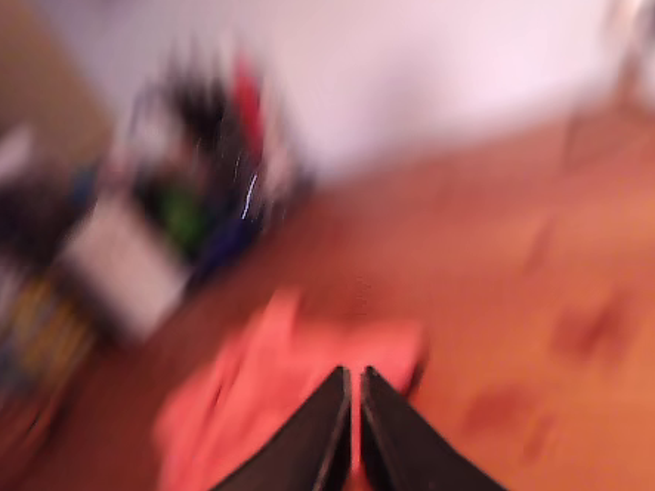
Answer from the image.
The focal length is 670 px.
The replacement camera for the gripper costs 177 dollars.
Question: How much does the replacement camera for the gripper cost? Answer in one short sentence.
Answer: The replacement camera costs 177 dollars.

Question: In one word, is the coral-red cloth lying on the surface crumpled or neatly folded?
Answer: Crumpled

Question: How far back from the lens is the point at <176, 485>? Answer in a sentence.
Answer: The z-distance from the camera to the point at <176, 485> is 53.5 centimeters.

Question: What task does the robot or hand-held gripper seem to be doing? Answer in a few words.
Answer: Handling a piece of cloth

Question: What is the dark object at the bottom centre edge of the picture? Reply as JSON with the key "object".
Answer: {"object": "gripper"}

